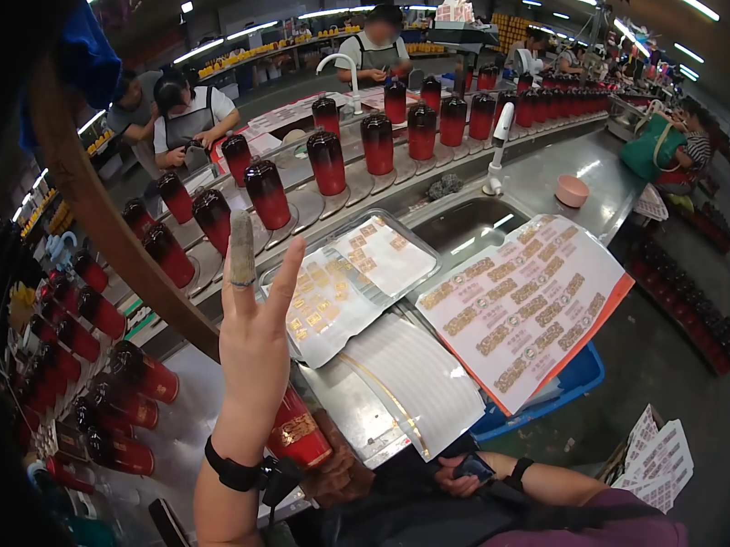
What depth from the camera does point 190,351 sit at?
21.34 inches

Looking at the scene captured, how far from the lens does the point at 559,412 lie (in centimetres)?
87.0

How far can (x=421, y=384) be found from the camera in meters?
0.427

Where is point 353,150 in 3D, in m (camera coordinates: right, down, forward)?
(-0.045, -0.396, 0.849)

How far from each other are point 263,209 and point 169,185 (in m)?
0.396

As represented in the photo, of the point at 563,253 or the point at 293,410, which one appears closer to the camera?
the point at 293,410

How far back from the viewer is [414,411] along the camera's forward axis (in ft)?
1.315

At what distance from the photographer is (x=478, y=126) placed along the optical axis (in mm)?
812

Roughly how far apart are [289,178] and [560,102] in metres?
1.307

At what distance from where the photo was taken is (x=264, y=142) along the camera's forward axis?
1.012 meters

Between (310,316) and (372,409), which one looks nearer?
(372,409)

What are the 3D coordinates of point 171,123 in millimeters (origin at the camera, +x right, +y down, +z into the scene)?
(-998, -728, 1004)

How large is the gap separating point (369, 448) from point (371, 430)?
30 mm

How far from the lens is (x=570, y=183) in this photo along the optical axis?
645mm

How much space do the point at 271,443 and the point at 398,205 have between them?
2.155ft

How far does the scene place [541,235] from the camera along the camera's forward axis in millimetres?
579

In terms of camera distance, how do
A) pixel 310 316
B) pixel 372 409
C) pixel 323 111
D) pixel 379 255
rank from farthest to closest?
pixel 323 111 → pixel 379 255 → pixel 310 316 → pixel 372 409

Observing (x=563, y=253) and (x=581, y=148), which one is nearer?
(x=563, y=253)

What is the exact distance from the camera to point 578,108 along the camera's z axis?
1.064 meters

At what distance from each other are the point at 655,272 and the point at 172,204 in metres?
2.281

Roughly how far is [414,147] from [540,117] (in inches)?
28.22

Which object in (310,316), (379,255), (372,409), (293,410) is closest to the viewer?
(293,410)

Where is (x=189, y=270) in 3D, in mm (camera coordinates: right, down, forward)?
(-442, -9, 603)
